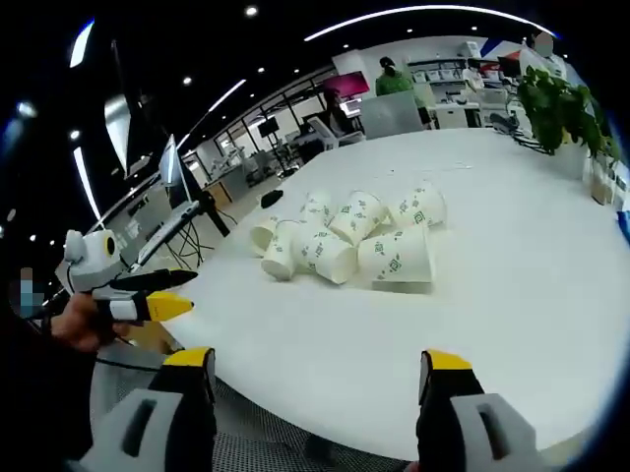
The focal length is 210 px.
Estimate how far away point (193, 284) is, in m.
0.48
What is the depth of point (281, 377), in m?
0.20
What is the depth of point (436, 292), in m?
0.21
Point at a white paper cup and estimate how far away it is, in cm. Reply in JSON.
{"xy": [279, 263], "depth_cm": 30.9}
